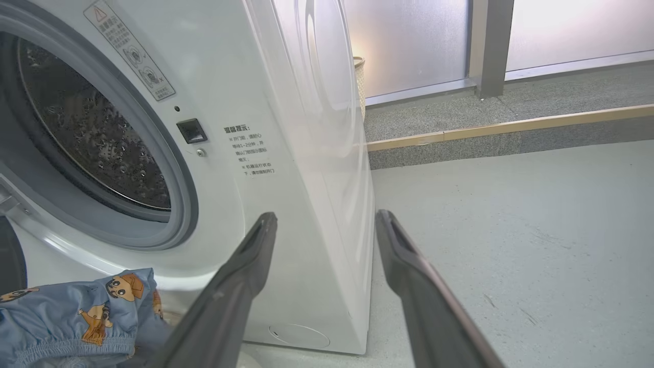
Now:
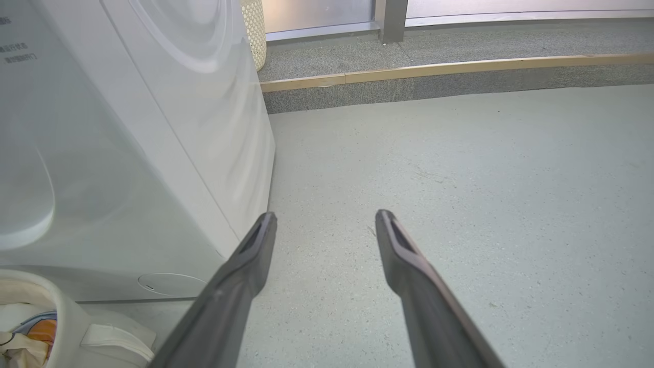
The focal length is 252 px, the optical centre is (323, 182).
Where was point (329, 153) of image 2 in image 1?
[431, 210]
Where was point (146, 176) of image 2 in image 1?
[318, 244]
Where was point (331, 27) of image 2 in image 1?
[424, 88]
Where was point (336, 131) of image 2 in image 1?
[435, 187]
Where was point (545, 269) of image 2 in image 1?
out of view
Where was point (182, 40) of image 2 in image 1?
[335, 130]
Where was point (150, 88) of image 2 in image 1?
[324, 174]
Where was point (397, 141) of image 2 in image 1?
[507, 199]
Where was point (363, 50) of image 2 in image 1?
[459, 107]
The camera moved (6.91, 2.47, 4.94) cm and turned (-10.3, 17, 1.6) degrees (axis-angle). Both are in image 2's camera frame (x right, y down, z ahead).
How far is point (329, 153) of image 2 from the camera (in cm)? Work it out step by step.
Same point in image 1: (431, 210)
Lens distortion: small
Without the rotation = (431, 210) rotated by (10.3, -17, -1.6) degrees = (350, 162)
Parallax in x = 350 - 329 = 21 px
Pixels from centre = 350 - 323 = 27 px
Depth = (focal length * move right - pixels from centre * move ahead) / parallax = (252 * 6.91 - 27 * 4.94) / 21 = (1741.32 - 133.38) / 21 = 1607.94 / 21 = 76.6 cm
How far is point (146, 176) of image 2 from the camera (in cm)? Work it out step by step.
Same point in image 1: (318, 244)
Lens distortion: small
Without the rotation = (318, 244) rotated by (10.3, -17, -1.6) degrees = (243, 200)
Parallax in x = 243 - 146 = 97 px
Pixels from centre = 243 - 323 = -80 px
Depth = (focal length * move right - pixels from centre * move ahead) / parallax = (252 * 6.91 - (-80) * 4.94) / 97 = (1741.32 - (-395.2)) / 97 = 2136.52 / 97 = 22.0 cm
